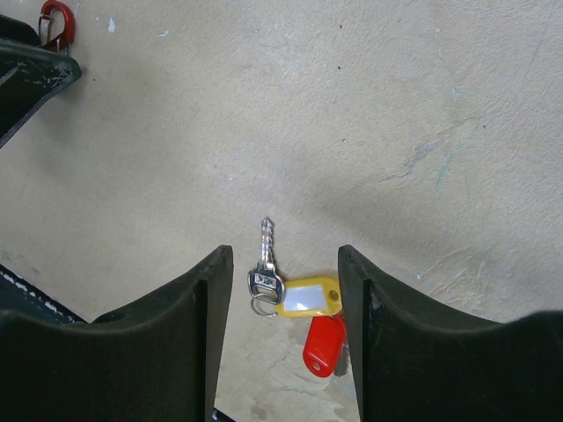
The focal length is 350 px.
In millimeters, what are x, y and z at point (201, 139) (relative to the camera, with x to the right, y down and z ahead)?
(-50, -44, 201)

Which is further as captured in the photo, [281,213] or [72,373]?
[281,213]

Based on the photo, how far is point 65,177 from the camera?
24.8 centimetres

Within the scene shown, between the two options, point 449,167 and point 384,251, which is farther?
point 384,251

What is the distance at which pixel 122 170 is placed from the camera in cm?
22.8

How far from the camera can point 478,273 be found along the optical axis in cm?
16.9

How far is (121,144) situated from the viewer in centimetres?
22.2

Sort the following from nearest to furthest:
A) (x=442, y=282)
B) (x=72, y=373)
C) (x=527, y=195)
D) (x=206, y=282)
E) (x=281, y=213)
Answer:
(x=72, y=373)
(x=206, y=282)
(x=527, y=195)
(x=442, y=282)
(x=281, y=213)

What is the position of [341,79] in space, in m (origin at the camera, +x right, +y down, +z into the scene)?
(0.026, -0.065, 0.165)

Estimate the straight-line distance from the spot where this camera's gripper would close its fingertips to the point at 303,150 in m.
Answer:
0.06

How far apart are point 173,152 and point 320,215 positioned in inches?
3.85

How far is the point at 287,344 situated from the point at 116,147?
17.0cm

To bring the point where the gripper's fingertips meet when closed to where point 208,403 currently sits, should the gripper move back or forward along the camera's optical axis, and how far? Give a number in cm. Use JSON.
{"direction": "back", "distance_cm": 4.6}

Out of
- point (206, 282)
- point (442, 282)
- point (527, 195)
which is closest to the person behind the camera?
point (206, 282)

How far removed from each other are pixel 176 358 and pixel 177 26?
0.582 ft

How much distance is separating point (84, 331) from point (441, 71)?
0.16m

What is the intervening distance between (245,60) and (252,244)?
0.10m

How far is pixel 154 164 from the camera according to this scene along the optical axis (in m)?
0.22

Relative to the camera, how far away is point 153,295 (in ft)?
0.30

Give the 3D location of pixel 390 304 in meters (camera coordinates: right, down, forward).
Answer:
(0.025, 0.021, 0.083)

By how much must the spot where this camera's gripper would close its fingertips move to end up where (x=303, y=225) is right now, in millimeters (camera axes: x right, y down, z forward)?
(10, -10, 45)

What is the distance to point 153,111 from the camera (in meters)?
0.21

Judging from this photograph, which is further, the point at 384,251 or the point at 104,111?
the point at 104,111

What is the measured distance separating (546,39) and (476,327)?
0.432ft

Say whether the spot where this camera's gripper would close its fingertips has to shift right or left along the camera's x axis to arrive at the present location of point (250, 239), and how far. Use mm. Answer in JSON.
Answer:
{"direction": "left", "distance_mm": 21}

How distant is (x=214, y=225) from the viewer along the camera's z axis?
21.5cm

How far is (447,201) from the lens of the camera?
16.4cm
